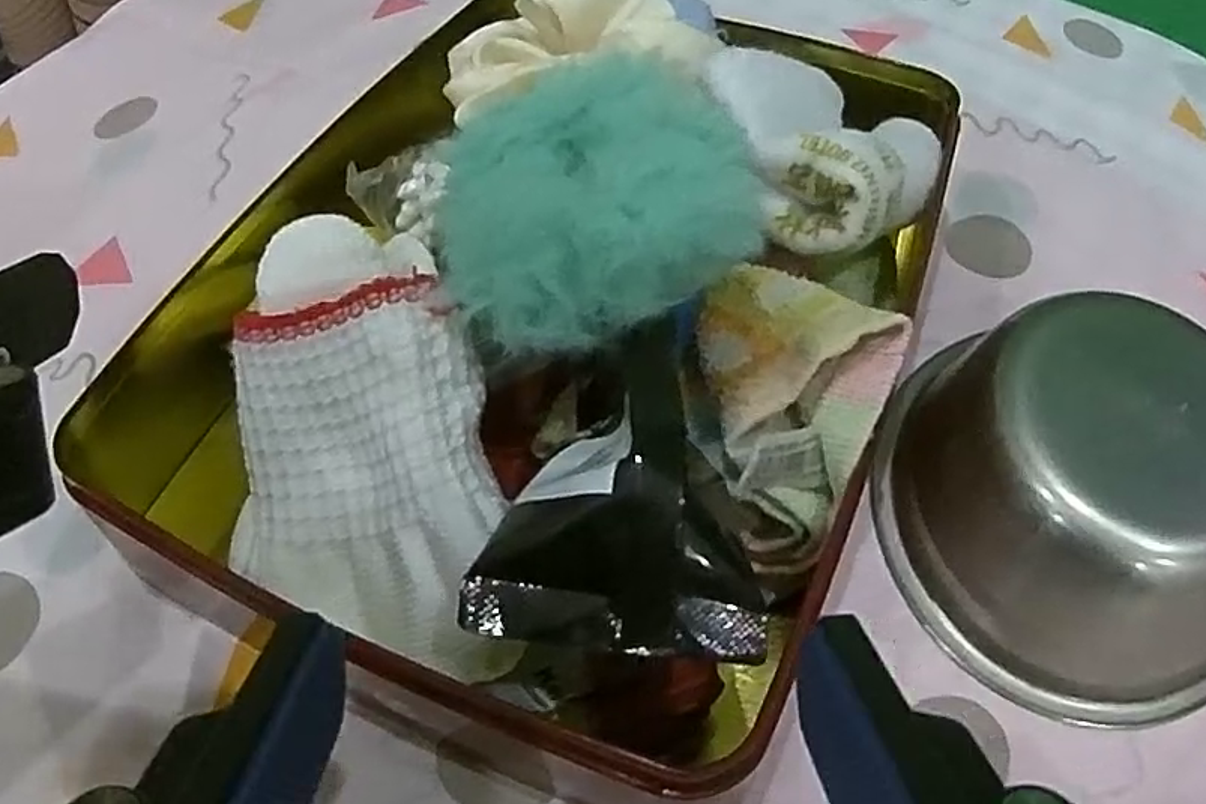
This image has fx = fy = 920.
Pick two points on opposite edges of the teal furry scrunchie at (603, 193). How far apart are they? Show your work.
True size ~ 6.7 cm
Edges: (444, 286), (730, 117)
Apparent size = sqrt((730 - 444)**2 + (286 - 117)**2) = 332 px
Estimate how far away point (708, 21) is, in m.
0.28
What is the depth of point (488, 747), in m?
0.18
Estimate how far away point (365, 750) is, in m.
0.20
